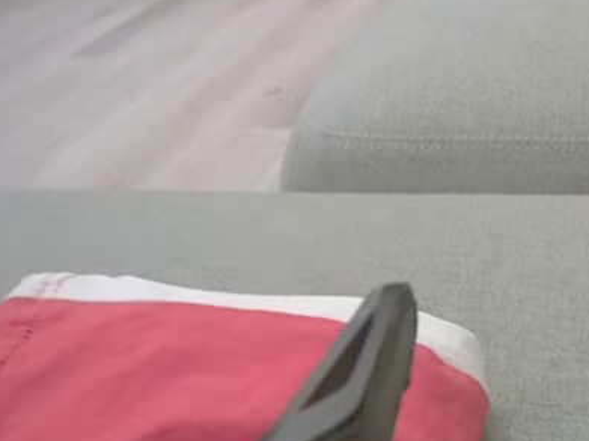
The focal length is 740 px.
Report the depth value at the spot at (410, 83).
0.592 m.
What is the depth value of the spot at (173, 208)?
0.457 m.
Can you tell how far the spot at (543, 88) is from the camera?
0.537 m.
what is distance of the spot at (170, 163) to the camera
1.371 m.
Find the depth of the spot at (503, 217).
0.374 m.
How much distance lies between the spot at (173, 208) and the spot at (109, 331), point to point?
0.212 m.
